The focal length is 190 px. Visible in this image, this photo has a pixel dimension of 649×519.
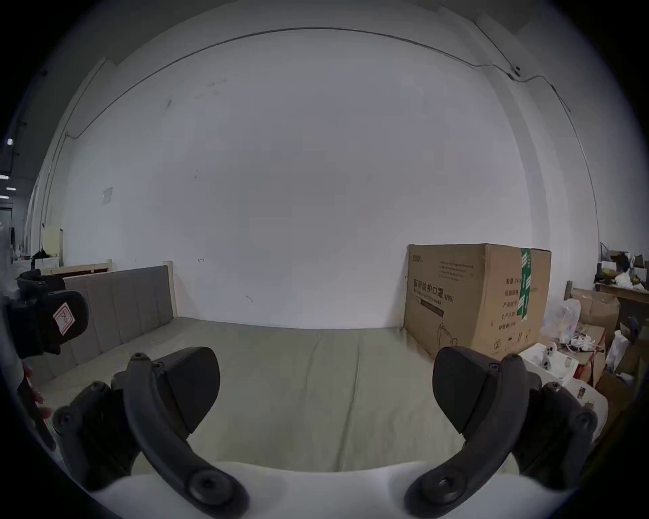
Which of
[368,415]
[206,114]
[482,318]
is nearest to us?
[368,415]

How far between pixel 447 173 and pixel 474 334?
1028mm

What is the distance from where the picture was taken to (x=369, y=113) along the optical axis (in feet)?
3.30

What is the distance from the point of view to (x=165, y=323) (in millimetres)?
913

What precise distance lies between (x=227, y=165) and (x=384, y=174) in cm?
97.6

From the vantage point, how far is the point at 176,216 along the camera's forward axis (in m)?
1.05

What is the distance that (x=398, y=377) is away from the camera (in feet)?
1.93

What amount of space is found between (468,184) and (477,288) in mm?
946

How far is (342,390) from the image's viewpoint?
0.54 meters

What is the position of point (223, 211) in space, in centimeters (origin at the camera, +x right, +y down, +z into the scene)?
(-61.3, -29.8, 104.8)

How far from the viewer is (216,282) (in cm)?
107.2

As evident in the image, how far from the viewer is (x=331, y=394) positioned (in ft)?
1.70

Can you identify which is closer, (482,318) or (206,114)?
(482,318)

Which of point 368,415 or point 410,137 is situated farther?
point 410,137

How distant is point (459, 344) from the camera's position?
1.767ft

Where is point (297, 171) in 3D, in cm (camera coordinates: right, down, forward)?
(-15.4, -51.2, 103.6)

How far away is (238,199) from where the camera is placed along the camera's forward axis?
104.4 cm

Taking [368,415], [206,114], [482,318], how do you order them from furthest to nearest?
1. [206,114]
2. [482,318]
3. [368,415]

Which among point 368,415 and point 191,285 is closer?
point 368,415

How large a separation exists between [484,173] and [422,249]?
905mm

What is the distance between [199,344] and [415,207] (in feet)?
4.57

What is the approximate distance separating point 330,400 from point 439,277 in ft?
2.11

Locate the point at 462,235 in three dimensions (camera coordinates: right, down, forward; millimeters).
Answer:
(898, -162, 1038)
